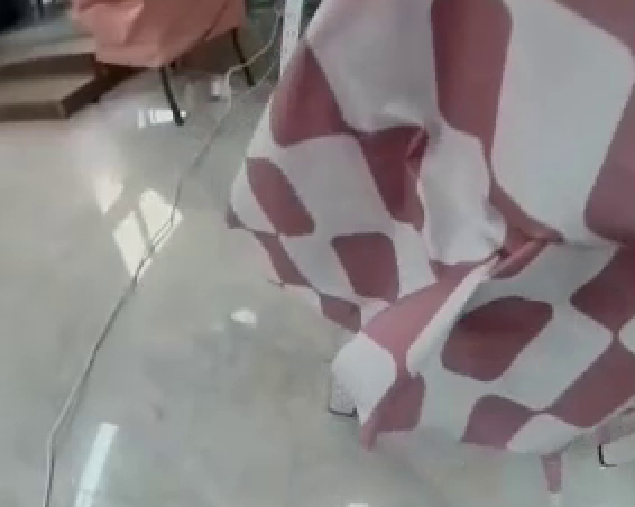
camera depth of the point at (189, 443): 61.8 cm
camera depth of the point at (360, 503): 53.6 cm
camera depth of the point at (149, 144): 132.1 cm
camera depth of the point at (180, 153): 127.5 cm
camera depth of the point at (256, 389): 69.8 cm
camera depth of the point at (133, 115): 148.9 cm
